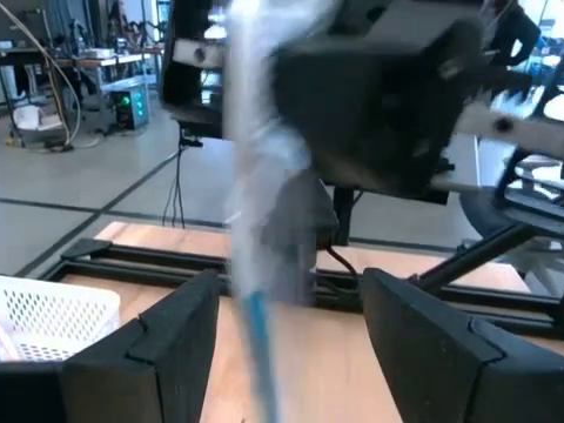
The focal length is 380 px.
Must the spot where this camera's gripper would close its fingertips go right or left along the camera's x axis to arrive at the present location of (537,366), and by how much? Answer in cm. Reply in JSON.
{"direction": "right", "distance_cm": 3.6}

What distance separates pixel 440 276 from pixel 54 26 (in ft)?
15.494

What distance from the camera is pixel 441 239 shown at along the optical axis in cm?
238.7

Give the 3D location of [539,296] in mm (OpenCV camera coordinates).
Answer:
(359, 119, 554)

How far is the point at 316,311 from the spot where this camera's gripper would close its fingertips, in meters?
0.448

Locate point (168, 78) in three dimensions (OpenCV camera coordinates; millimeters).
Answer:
(-54, -64, 178)

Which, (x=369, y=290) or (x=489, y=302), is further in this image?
(x=489, y=302)

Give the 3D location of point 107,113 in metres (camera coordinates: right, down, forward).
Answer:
(-2.122, -1.192, 4.469)

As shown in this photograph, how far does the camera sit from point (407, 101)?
124mm

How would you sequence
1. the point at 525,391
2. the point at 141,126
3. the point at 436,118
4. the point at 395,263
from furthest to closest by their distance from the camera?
the point at 141,126
the point at 395,263
the point at 436,118
the point at 525,391

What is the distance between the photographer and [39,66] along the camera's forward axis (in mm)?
3908

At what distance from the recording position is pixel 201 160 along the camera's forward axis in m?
3.741

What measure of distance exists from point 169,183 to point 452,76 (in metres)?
3.187

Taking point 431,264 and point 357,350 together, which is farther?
point 431,264

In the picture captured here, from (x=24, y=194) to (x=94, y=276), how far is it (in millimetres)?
2886

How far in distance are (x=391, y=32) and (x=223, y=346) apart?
432 mm

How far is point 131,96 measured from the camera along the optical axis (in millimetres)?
4487

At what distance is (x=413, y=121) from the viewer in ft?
0.412

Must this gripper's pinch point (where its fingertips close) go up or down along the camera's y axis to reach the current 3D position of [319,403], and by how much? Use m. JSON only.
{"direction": "down", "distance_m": 0.184}

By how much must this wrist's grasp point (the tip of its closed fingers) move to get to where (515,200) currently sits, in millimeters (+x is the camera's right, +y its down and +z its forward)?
(85, -24, 38)

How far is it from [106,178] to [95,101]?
1.719m

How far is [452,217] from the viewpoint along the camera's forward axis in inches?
104.62

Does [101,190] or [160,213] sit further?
[101,190]

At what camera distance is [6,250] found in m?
2.124

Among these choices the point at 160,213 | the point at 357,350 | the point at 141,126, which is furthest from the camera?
the point at 141,126

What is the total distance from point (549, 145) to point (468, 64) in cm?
4.0

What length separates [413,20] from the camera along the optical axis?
117mm
